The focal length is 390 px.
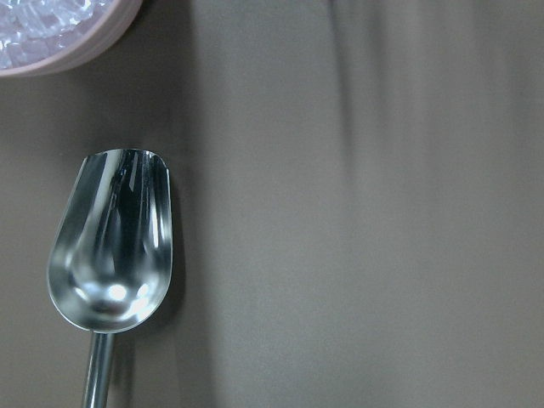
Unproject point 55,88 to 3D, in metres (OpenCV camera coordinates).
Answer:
(-0.184, -0.096, 0.331)

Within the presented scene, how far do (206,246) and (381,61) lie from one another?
0.707 ft

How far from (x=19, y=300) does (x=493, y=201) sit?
0.43 m

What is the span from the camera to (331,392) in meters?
0.36

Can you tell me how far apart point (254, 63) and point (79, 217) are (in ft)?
0.62

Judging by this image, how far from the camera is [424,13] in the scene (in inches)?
12.78

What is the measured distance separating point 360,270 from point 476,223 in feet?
0.35

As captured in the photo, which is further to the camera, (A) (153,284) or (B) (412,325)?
(B) (412,325)

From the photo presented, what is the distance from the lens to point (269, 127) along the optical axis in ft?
1.09

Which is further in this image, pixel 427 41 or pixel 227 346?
pixel 227 346

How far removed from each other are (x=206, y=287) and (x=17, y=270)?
168 millimetres

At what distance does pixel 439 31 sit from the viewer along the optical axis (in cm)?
32.6

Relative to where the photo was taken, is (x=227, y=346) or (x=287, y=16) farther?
(x=227, y=346)

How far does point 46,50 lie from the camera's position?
26.0 centimetres

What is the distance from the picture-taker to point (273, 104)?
0.33 metres

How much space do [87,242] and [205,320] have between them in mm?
120

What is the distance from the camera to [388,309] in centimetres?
34.8

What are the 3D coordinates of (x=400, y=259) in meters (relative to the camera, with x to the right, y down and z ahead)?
(0.112, 0.050, 0.344)

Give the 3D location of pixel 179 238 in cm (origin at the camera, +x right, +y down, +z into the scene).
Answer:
(-8.1, 3.1, 34.3)

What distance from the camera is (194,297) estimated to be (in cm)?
34.8

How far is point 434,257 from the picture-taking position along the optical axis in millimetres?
344
